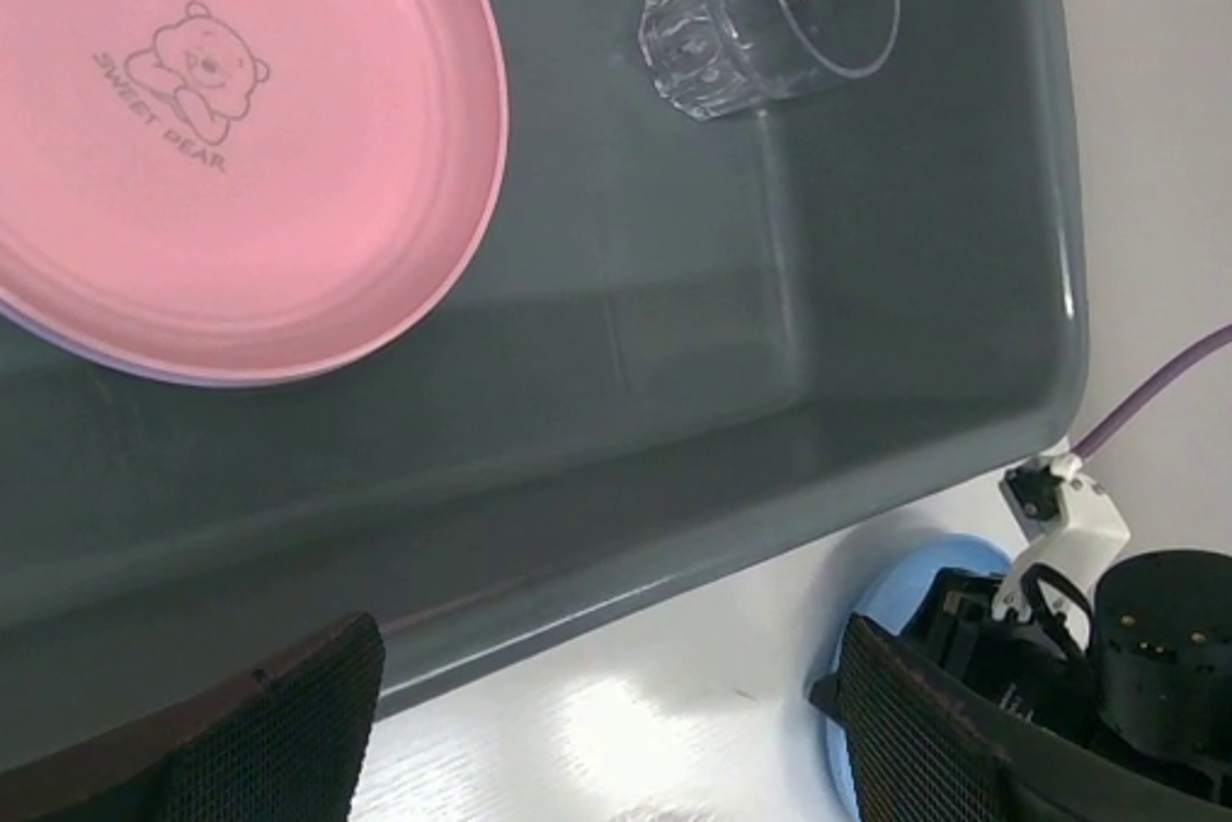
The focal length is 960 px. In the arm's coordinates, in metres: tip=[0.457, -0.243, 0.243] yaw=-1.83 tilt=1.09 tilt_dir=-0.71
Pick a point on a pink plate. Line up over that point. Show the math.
Pink plate: pixel (202, 151)
Spot straight below the gripper: (259, 595)
Gap right in the picture ≈ -0.010 m
Gap up in the picture ≈ 0.139 m
Picture right, in the arm's axes = (cos(yaw), sin(yaw)) = (cos(-1.83), sin(-1.83)) = (-0.256, -0.967)
Picture up, in the arm's axes = (-sin(yaw), cos(yaw)) = (0.967, -0.256)
Move = gap right × picture right + gap up × picture up = -0.010 × (-0.256, -0.967) + 0.139 × (0.967, -0.256) = (0.137, -0.026) m
New position = tip + move = (0.457, -0.243) + (0.137, -0.026) = (0.594, -0.269) m
Distance to move = √(0.137² + (-0.026)²) = 0.139 m
Already lined up (within 0.02 m)? 0.139 ≥ 0.02, so no
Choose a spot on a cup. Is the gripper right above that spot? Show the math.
Cup: pixel (765, 18)
Spot straight below the gripper: (259, 595)
Gap right in the picture ≈ 0.187 m
Gap up in the picture ≈ 0.232 m
Picture right, in the arm's axes = (cos(yaw), sin(yaw)) = (cos(-1.83), sin(-1.83)) = (-0.256, -0.967)
Picture up, in the arm's axes = (-sin(yaw), cos(yaw)) = (0.967, -0.256)
Move = gap right × picture right + gap up × picture up = 0.187 × (-0.256, -0.967) + 0.232 × (0.967, -0.256) = (0.176, -0.240) m
New position = tip + move = (0.457, -0.243) + (0.176, -0.240) = (0.633, -0.483) m
Distance to move = √(0.176² + (-0.240)²) = 0.298 m
Lined up (within 0.02 m)? 0.298 ≥ 0.02, so no
